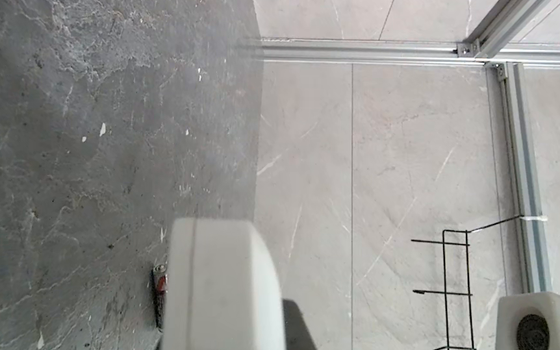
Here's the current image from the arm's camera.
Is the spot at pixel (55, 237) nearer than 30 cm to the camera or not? Yes.
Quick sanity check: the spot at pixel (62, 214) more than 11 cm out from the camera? Yes.
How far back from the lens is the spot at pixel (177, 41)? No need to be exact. It's roughly 28 cm from the lens.
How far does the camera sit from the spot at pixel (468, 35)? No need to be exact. Approximately 83 cm.
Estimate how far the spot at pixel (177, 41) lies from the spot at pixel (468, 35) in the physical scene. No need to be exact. Around 71 cm, point to point.
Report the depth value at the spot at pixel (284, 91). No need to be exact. 90 cm, roughly.
